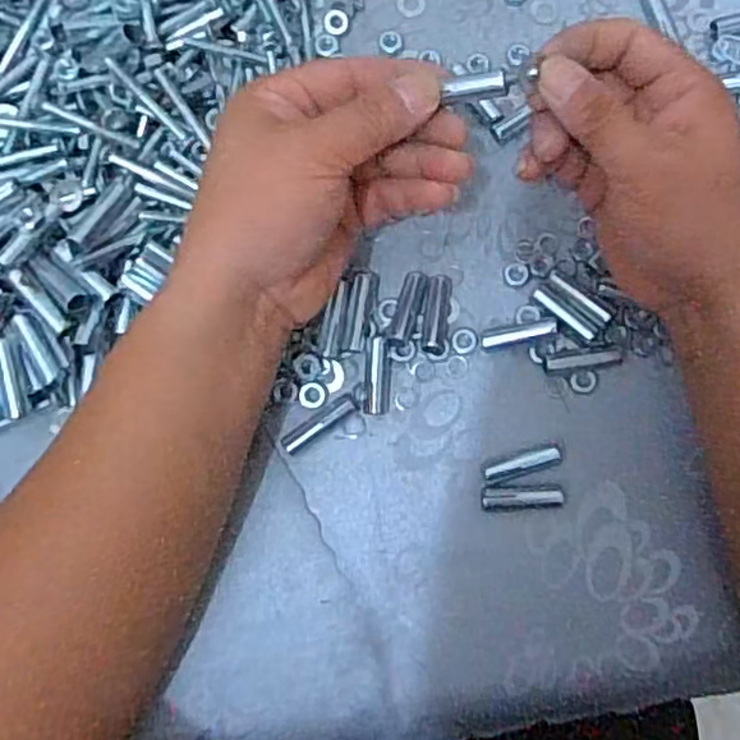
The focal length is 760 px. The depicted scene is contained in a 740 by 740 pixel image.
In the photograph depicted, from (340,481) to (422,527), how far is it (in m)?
0.046

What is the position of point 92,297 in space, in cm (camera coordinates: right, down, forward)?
(-13.4, -3.6, 38.7)

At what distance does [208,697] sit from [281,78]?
0.930ft

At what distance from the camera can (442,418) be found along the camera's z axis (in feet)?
1.273

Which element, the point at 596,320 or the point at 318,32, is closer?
the point at 596,320

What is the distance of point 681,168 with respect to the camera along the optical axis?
0.283 m

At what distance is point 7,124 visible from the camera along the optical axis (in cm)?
39.9

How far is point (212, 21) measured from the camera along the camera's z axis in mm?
403

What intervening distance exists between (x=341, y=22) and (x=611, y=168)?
0.205 metres

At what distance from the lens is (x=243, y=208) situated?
0.966 feet

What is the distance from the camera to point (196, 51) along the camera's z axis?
0.407 meters

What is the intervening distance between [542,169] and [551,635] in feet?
0.727

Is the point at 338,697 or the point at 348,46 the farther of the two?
the point at 348,46

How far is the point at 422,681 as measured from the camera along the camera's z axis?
0.376m

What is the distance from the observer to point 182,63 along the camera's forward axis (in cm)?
40.6

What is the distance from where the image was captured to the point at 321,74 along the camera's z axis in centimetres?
31.3

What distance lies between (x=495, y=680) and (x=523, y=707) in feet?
0.062

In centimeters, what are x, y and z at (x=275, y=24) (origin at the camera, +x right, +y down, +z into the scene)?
(-5.2, -19.0, 41.3)

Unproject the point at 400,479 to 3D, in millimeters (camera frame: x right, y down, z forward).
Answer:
(16, 54, 386)

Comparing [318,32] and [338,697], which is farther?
[318,32]

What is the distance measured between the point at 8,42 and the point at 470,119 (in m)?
0.248
